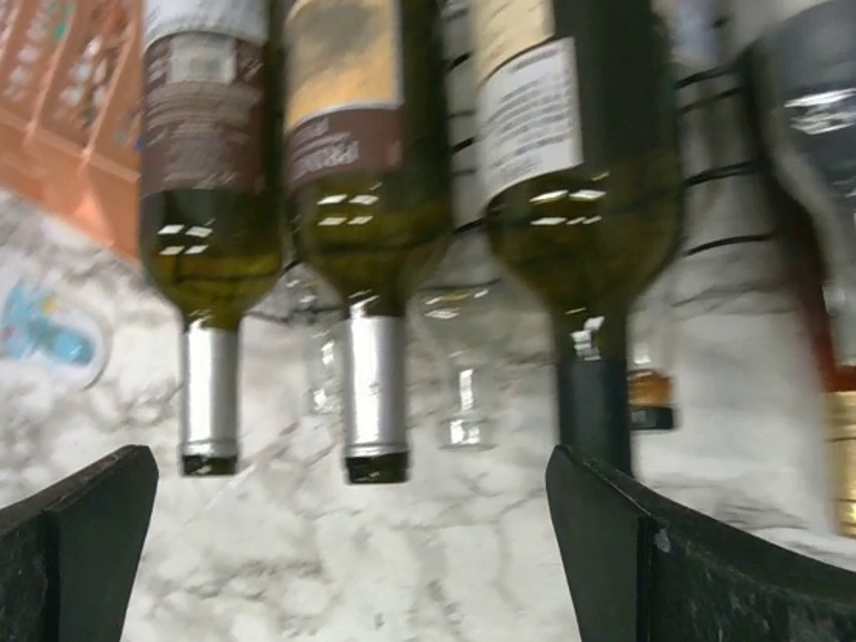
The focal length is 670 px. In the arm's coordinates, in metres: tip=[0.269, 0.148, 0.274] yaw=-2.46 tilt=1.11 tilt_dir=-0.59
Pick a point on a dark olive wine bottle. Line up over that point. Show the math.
Dark olive wine bottle: pixel (366, 158)
Where the gripper would land: (610, 471)
Gap right in the picture ~ -0.047 m
Gap up in the picture ~ 0.120 m
Picture right, in the arm's axes = (cos(yaw), sin(yaw)) = (cos(-2.46), sin(-2.46)) = (-0.777, -0.630)
Picture up, in the arm's axes = (-sin(yaw), cos(yaw)) = (0.630, -0.777)
Move = gap right * picture right + gap up * picture up = -0.047 * (-0.777, -0.630) + 0.120 * (0.630, -0.777) = (0.112, -0.064) m
Goal = tip + move = (0.269, 0.148) + (0.112, -0.064) = (0.381, 0.084) m
Distance to move = sqrt(0.112**2 + (-0.064)**2) = 0.129 m
Lined up already (within 0.02 m)? 0.129 >= 0.02, so no
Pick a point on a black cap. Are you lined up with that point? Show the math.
Black cap: pixel (380, 469)
Where the gripper would land: (610, 471)
Gap right in the picture ~ -0.057 m
Gap up in the picture ~ 0.000 m
Picture right, in the arm's axes = (cos(yaw), sin(yaw)) = (cos(-2.46), sin(-2.46)) = (-0.777, -0.630)
Picture up, in the arm's axes = (-sin(yaw), cos(yaw)) = (0.630, -0.777)
Move = gap right * picture right + gap up * picture up = -0.057 * (-0.777, -0.630) + 0.000 * (0.630, -0.777) = (0.044, 0.036) m
Goal = tip + move = (0.269, 0.148) + (0.044, 0.036) = (0.313, 0.184) m
Distance to move = sqrt(0.044**2 + 0.036**2) = 0.057 m
Lined up (within 0.02 m)? 0.057 >= 0.02, so no
